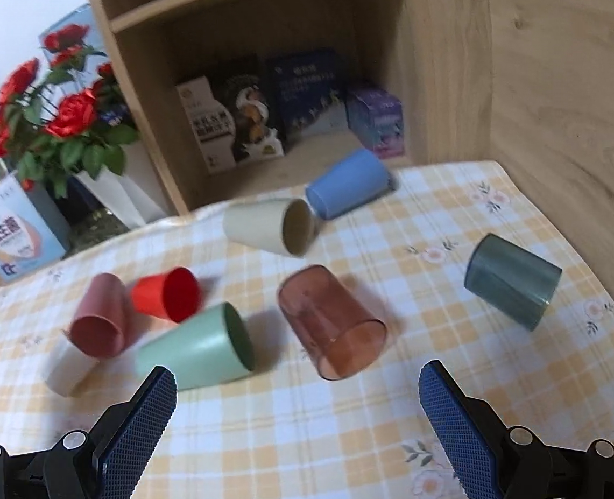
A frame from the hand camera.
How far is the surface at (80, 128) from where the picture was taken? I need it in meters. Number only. 0.334
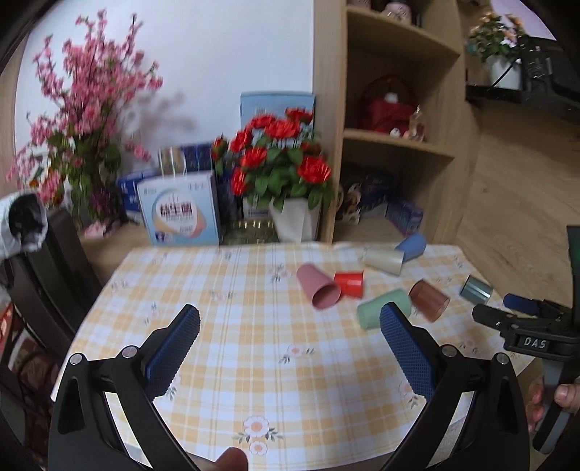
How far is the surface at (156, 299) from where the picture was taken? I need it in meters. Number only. 0.465
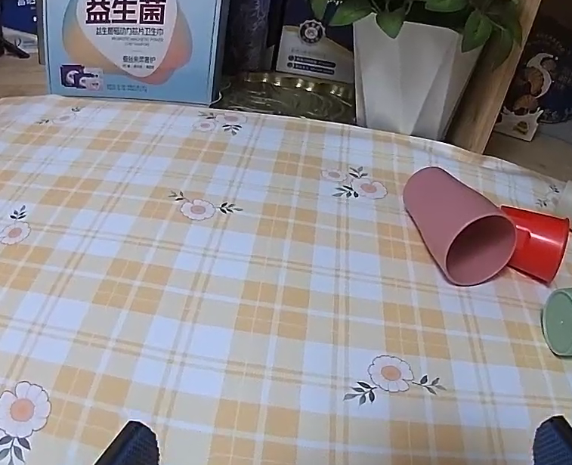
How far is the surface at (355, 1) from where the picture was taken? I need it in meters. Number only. 0.465
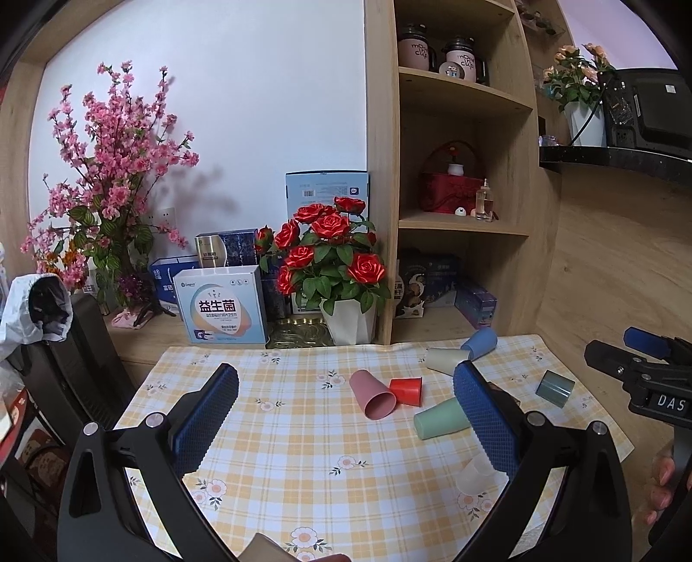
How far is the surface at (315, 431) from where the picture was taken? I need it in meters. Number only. 0.465
